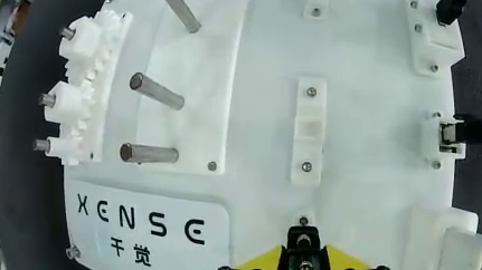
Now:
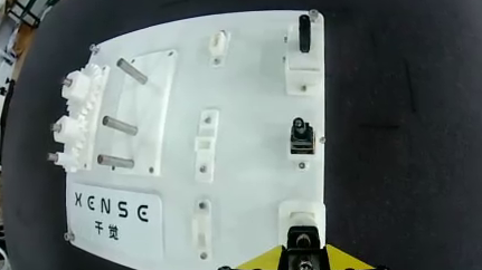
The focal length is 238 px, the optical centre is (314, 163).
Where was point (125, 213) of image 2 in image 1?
[163, 230]
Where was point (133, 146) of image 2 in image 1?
[177, 127]
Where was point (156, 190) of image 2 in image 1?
[217, 197]
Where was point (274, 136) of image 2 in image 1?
[404, 126]
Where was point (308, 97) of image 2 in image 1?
[438, 80]
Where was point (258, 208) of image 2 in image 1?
[382, 219]
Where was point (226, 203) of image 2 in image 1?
[338, 215]
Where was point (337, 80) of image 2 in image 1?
[455, 65]
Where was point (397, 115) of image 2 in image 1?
out of view
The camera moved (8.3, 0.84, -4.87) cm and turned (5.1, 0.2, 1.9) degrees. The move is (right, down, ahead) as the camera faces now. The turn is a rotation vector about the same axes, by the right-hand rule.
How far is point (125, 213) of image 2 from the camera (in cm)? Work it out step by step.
In image 1: (163, 230)
Lens distortion: too large to triangulate
Depth by eye ≈ 16.3 cm
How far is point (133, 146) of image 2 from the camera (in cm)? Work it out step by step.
In image 1: (177, 127)
Lens distortion: too large to triangulate
Depth by eye ≈ 16.6 cm
